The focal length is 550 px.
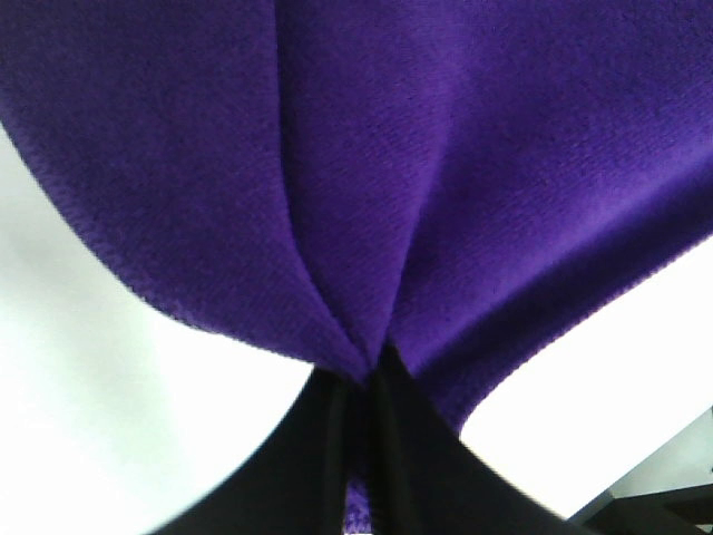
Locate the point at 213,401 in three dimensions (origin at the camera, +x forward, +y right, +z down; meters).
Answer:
(0.203, -0.052, 0.058)

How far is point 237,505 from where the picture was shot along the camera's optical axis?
64 millimetres

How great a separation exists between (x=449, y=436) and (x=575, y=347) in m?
0.192

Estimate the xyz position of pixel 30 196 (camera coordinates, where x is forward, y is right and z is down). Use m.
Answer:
(0.167, -0.097, -0.014)

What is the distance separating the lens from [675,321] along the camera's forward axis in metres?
0.270

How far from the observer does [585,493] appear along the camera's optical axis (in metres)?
0.281

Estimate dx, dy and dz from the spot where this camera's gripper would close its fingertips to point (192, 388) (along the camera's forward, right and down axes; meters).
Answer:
(0.079, -0.058, 0.021)

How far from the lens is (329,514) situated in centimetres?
6.2

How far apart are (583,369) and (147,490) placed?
0.193 metres

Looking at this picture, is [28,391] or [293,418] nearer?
[293,418]

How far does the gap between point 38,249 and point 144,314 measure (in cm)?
3.8

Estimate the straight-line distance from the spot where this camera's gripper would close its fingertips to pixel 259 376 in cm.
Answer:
9.4

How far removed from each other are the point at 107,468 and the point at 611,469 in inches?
9.32

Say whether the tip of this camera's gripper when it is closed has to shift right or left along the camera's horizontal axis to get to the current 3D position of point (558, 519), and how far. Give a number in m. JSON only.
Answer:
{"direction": "right", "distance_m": 0.023}

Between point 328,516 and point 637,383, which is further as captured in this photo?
point 637,383

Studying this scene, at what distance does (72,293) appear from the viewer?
178mm

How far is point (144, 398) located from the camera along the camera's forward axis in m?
0.195

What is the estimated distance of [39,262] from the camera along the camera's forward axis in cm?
17.3

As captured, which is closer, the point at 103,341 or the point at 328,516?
the point at 328,516

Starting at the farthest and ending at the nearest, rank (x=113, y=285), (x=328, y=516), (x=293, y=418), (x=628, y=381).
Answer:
1. (x=628, y=381)
2. (x=113, y=285)
3. (x=293, y=418)
4. (x=328, y=516)

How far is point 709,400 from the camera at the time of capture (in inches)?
11.55

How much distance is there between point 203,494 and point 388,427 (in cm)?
15.7

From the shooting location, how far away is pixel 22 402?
0.182 metres

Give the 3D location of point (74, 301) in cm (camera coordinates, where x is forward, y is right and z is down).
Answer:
(17.9, -9.0, 1.9)

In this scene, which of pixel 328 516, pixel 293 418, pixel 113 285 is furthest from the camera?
pixel 113 285

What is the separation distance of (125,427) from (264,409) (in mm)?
49

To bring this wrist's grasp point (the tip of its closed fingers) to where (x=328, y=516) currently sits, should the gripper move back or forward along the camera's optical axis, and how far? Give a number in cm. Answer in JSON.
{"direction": "back", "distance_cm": 5.9}
